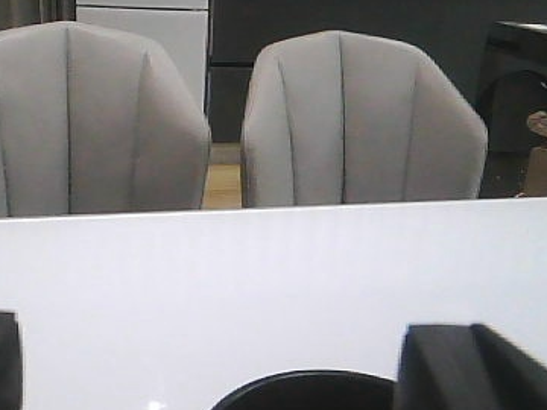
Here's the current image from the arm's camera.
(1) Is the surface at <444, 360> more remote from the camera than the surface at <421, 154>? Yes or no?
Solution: No
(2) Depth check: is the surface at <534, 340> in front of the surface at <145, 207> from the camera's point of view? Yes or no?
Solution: Yes
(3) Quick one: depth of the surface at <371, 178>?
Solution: In camera coordinates, the surface at <371, 178> has a depth of 1465 mm.
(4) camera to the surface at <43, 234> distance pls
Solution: The range from the camera to the surface at <43, 234> is 855 mm.
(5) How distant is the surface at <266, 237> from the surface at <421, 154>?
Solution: The vector from the surface at <421, 154> to the surface at <266, 237> has a length of 631 mm.
